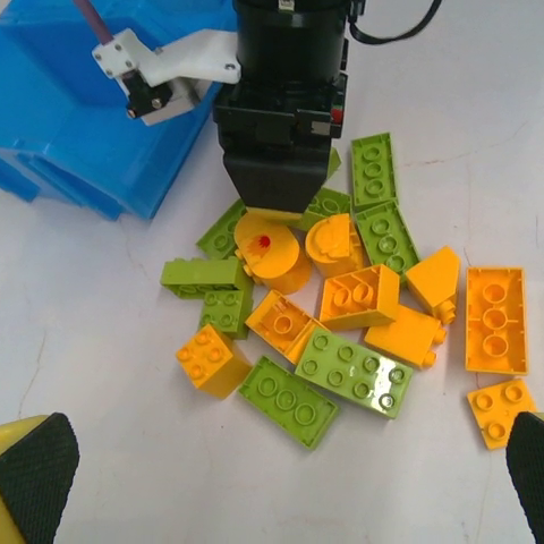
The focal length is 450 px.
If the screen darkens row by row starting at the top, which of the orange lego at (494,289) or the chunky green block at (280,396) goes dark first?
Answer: The orange lego.
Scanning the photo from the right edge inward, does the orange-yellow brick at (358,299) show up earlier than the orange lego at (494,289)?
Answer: No.
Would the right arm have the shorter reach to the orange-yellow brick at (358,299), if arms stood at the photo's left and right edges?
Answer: Yes.
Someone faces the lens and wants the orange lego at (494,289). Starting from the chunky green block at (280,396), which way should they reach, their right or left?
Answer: Left.
